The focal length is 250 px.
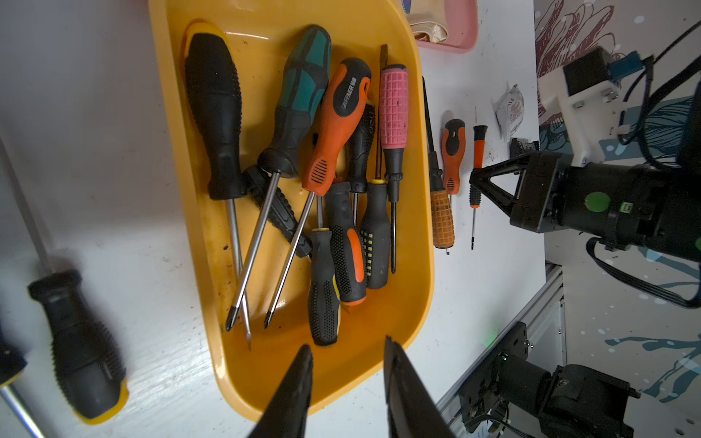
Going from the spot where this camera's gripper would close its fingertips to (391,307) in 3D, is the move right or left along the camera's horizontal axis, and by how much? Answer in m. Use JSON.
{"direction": "right", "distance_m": 0.037}

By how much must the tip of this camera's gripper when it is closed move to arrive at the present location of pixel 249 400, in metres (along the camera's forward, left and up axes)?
(0.031, 0.051, -0.040)

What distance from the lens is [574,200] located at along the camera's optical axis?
20.2 cm

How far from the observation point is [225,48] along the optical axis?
14.4cm

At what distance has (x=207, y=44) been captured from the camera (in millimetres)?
138

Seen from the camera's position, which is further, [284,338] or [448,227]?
[448,227]

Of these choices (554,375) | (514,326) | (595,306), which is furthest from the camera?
(595,306)

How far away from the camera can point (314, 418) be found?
22.1 centimetres

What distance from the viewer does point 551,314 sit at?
1.785 feet

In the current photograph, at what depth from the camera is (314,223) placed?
0.206m

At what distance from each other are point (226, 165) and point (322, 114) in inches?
2.93

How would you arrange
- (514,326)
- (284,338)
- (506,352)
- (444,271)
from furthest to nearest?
(514,326) → (506,352) → (444,271) → (284,338)

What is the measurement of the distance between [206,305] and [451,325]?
320 millimetres

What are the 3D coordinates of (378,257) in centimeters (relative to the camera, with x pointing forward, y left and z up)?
(21.4, -2.6, -3.5)

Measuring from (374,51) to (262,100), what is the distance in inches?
3.67

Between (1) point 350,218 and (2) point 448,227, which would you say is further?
(2) point 448,227

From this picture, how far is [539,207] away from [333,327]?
192 millimetres

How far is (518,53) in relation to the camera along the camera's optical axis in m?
0.408

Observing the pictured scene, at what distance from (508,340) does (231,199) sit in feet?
1.569

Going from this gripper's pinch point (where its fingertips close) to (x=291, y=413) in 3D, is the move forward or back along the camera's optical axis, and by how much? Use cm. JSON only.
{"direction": "back", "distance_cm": 3.3}

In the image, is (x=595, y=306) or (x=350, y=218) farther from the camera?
(x=595, y=306)

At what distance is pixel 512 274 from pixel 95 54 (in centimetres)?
55.0

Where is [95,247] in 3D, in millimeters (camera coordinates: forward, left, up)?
(137, 141, -17)

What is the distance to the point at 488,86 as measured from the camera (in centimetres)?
35.9

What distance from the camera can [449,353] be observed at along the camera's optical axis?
335 mm

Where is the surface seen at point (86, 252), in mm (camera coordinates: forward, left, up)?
(135, 144, -20)

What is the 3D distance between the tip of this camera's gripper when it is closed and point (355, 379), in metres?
0.085
